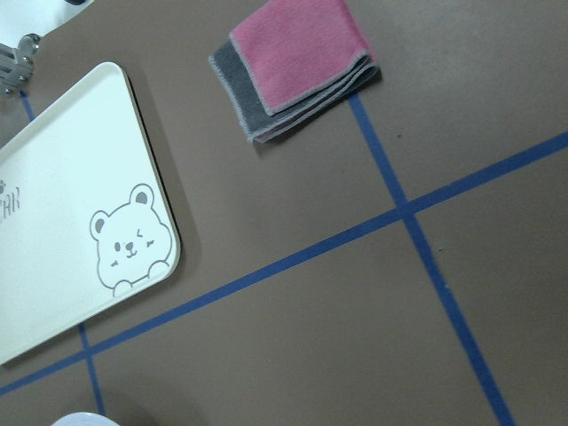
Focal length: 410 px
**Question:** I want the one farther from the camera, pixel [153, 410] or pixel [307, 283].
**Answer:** pixel [153, 410]

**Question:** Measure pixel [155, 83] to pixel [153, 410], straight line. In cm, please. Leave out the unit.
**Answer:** 35.8

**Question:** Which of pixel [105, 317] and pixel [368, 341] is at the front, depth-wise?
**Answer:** pixel [368, 341]

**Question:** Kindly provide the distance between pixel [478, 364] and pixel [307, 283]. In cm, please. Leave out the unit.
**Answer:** 14.5

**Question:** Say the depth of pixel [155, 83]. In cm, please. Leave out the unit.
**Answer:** 46.0

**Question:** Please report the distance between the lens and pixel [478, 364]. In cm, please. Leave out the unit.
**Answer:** 28.7

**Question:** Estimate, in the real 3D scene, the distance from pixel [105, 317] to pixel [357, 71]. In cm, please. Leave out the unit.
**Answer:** 38.9

